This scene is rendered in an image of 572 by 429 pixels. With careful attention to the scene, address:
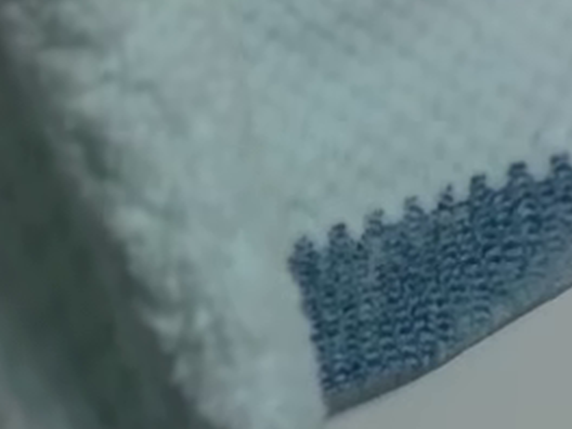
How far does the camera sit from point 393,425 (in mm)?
301

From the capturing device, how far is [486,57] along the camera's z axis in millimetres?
251

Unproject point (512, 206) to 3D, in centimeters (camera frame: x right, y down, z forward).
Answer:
(4.4, -0.1, 25.9)

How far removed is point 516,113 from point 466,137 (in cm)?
1.1

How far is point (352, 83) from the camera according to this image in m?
0.242

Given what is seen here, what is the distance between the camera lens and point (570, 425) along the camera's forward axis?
32.1 cm

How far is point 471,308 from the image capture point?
0.858 ft

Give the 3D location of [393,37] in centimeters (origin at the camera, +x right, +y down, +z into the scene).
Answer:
(2.0, -3.2, 24.3)

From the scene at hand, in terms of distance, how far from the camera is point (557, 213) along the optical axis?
0.865ft

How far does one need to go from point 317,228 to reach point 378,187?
14 millimetres

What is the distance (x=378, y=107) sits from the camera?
0.245 m

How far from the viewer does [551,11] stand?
25.6 centimetres

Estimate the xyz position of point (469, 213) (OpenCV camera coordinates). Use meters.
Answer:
(0.035, 0.000, 0.255)

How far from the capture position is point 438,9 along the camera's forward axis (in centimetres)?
24.6
